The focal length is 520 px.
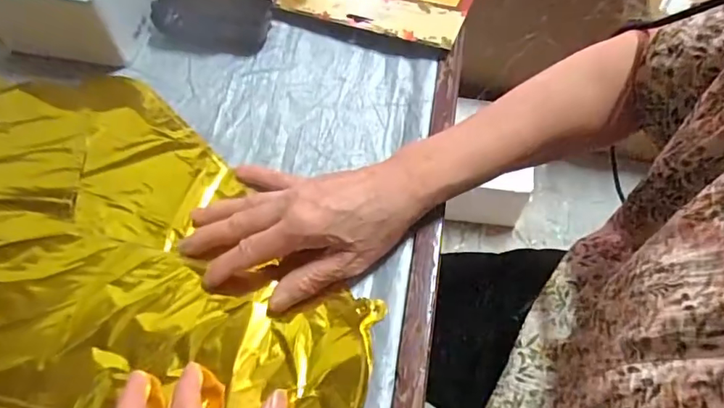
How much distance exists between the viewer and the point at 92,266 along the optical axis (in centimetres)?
40.8

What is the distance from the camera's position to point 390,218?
36.1cm

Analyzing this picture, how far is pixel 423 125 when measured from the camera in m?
0.447

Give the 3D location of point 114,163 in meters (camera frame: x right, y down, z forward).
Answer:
(-0.205, -0.034, 0.450)

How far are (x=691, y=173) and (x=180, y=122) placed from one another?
1.340 ft

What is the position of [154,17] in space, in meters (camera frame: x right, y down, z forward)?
(-0.196, -0.178, 0.502)

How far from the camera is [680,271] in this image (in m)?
0.261

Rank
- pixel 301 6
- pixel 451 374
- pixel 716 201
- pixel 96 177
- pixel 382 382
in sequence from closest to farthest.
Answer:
pixel 716 201, pixel 382 382, pixel 96 177, pixel 301 6, pixel 451 374

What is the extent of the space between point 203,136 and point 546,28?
2.595 feet

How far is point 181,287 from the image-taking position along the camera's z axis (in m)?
0.395

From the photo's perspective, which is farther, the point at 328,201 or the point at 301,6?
the point at 301,6

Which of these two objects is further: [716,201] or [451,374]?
[451,374]

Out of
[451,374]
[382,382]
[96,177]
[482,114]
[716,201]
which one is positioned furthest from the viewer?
[451,374]

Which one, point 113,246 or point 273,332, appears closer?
point 273,332

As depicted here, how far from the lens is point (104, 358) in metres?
0.371

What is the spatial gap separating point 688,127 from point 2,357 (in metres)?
0.486

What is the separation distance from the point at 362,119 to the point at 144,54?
0.716ft

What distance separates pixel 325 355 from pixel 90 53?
14.13 inches

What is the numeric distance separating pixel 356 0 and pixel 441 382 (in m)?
0.417

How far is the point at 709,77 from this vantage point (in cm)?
31.0

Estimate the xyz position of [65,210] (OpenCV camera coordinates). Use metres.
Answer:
(-0.234, 0.005, 0.434)

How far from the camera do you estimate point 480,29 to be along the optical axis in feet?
3.341

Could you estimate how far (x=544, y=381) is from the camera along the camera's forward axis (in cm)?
37.8
